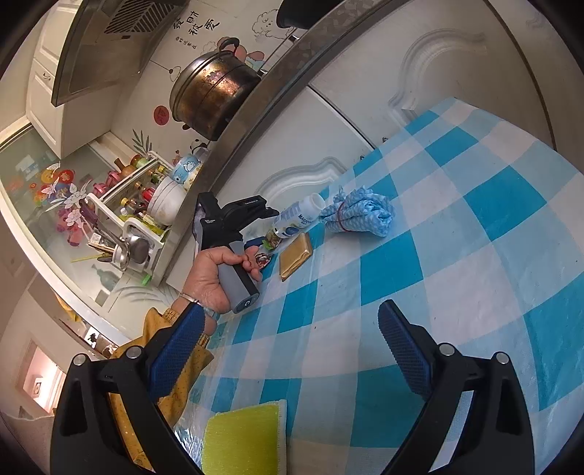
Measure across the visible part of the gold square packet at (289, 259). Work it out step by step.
Physical size ≈ 6.1 cm
Opposite edges: (279, 270), (310, 240)
Size in pixels = √((310 - 279)² + (270 - 240)²) = 43 px
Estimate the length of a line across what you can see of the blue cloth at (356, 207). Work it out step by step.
Physical size ≈ 4.0 cm
Opposite edges: (354, 230), (358, 188)
Size in pixels = √((358 - 354)² + (230 - 188)²) = 42 px
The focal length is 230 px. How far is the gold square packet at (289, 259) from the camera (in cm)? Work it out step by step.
Distance from the camera = focal length · physical size / size in pixels = 230 · 6.1 / 43 = 32.6 cm
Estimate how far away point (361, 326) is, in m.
0.160
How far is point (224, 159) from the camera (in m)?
0.378
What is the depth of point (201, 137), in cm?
90.1
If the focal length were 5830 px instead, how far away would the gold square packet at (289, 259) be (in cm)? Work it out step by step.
Distance from the camera = focal length · physical size / size in pixels = 5830 · 6.1 / 43 = 827.0 cm
